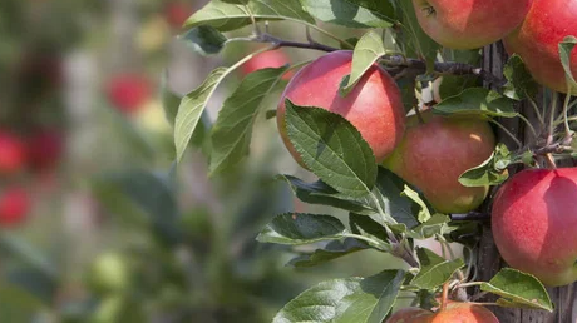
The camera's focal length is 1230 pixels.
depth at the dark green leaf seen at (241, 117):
0.755 meters
